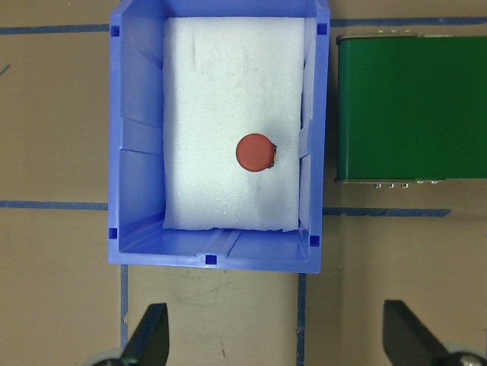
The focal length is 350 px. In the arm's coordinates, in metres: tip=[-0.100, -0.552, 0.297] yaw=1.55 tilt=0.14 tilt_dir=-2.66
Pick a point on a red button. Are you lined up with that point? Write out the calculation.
Red button: at (256, 150)
Spot straight below the gripper: (273, 236)
Gap right in the image ≈ -0.015 m
Gap up in the image ≈ 0.093 m
Image right, in the arm's axes = (cos(yaw), sin(yaw)) = (cos(1.55), sin(1.55)) = (0.021, 1.000)
Image up, in the arm's axes = (-sin(yaw), cos(yaw)) = (-1.000, 0.021)
Move = gap right × image right + gap up × image up = -0.015 × (0.021, 1.000) + 0.093 × (-1.000, 0.021) = (-0.093, -0.013) m
New position = tip + move = (-0.100, -0.552) + (-0.093, -0.013) = (-0.193, -0.565) m
Length of the move = √((-0.093)² + (-0.013)²) = 0.094 m
Lined up (within 0.02 m)? 0.094 ≥ 0.02, so no
